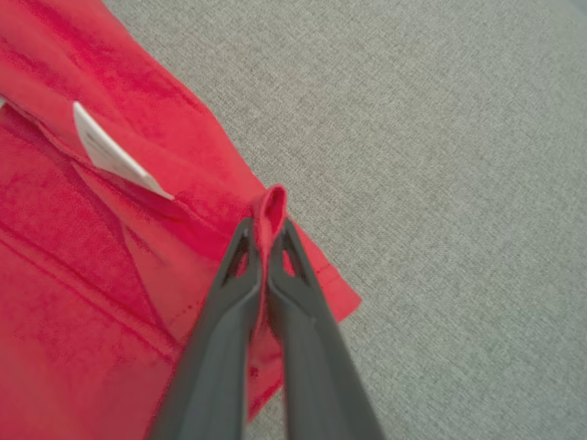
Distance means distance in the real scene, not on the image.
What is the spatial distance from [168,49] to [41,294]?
118 mm

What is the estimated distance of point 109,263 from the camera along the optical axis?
14.5 cm

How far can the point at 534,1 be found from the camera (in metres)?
0.273

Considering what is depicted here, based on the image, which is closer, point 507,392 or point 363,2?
point 507,392

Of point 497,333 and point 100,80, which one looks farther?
point 497,333

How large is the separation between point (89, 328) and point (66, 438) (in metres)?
0.037

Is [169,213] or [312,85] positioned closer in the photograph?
[169,213]

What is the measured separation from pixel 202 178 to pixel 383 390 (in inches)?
4.46

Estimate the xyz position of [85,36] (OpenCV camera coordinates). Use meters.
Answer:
(-0.083, -0.074, 0.142)

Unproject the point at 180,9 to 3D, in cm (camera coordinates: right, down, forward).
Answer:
(-5.4, -10.2, 17.6)

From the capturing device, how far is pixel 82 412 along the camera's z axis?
13.2 centimetres

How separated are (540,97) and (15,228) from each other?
0.281 m

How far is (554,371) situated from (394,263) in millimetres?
90

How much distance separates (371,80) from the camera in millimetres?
198

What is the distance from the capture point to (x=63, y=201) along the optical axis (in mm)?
144

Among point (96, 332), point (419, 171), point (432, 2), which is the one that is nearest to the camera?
point (96, 332)

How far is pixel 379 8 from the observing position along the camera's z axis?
214 mm

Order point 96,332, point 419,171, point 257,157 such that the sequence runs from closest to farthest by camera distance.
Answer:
point 96,332
point 257,157
point 419,171

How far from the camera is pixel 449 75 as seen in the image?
217 mm

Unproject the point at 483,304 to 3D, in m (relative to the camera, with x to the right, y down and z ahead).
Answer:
(0.085, 0.038, 0.188)

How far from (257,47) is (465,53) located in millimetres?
124

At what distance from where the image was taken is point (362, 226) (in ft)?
0.586

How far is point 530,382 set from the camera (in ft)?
0.613
